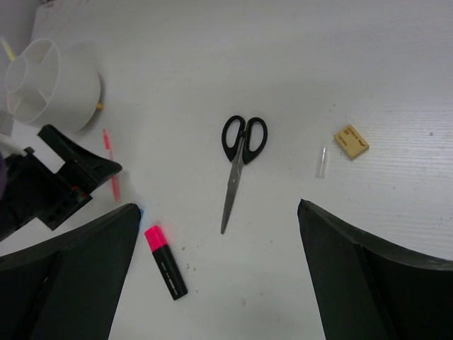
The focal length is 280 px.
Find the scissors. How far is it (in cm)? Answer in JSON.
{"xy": [239, 154], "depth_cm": 36.9}
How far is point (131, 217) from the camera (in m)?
0.137
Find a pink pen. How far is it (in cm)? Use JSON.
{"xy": [115, 188], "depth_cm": 46.5}
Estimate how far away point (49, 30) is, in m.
0.641
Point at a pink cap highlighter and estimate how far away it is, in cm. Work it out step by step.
Pixel: (154, 236)
Opposite edges: (150, 227), (180, 297)
Size in pixels = sqrt((180 - 150)**2 + (297 - 227)**2) = 76 px
Real size ~ 10.4 cm
Depth = focal length * real size / size in pixels = 280 * 10.4 / 76 = 38.3 cm
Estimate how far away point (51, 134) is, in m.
0.344
